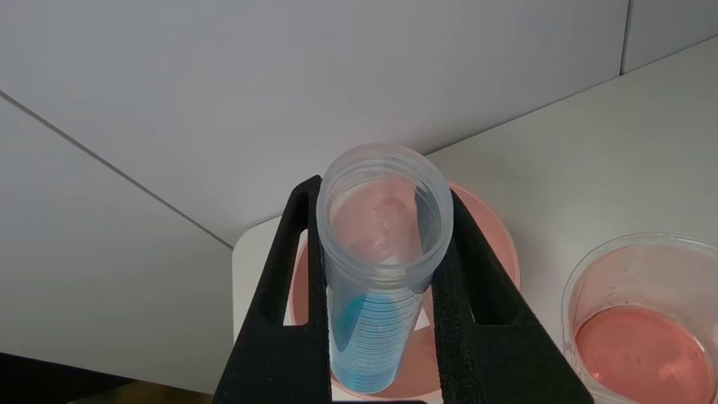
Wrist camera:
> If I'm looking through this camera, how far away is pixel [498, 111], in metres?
0.378
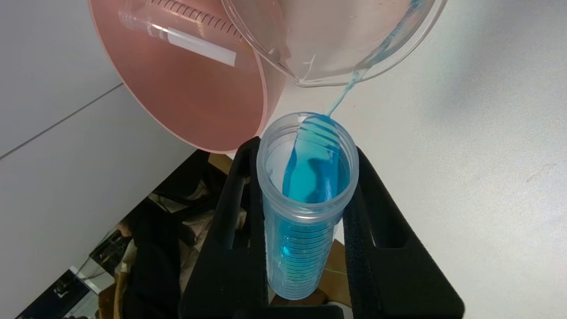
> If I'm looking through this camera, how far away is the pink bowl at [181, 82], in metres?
0.279
